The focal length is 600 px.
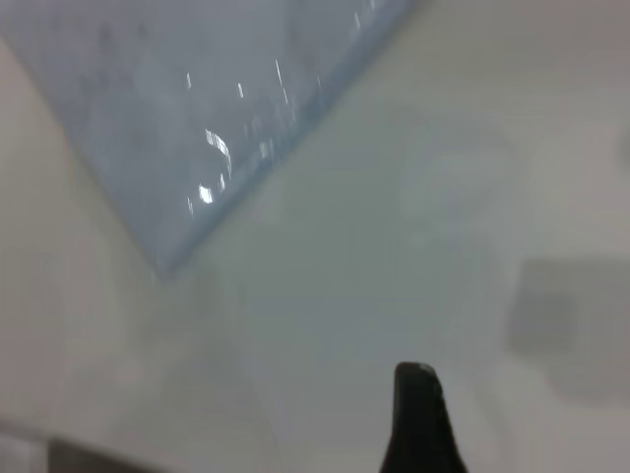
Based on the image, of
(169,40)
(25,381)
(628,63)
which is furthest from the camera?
(25,381)

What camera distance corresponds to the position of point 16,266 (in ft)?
1.231

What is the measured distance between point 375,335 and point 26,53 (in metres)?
0.255

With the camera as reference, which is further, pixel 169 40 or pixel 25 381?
pixel 25 381

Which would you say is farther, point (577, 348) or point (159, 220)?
point (159, 220)

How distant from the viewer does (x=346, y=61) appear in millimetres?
266

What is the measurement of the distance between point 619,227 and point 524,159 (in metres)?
0.044

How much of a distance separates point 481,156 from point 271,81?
0.104 m

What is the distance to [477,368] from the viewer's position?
258 mm

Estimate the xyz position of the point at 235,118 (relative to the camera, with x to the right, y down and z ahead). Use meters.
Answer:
(-0.036, -0.060, 0.293)

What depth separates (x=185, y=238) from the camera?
1.035 ft

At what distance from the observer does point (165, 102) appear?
309mm

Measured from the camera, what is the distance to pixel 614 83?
0.224m

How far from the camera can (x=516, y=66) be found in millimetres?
238

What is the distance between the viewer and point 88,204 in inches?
13.46

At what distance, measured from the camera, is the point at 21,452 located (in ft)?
1.295

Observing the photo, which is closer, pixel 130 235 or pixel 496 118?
pixel 496 118

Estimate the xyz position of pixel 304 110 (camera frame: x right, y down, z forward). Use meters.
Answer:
(-0.002, -0.061, 0.278)

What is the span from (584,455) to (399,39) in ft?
0.613

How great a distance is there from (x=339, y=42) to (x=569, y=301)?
14.6 centimetres

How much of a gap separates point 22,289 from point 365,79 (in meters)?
0.253

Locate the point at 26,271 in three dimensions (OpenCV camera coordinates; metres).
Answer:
(-0.175, 0.018, 0.372)

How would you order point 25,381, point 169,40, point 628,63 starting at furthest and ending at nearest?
point 25,381
point 169,40
point 628,63
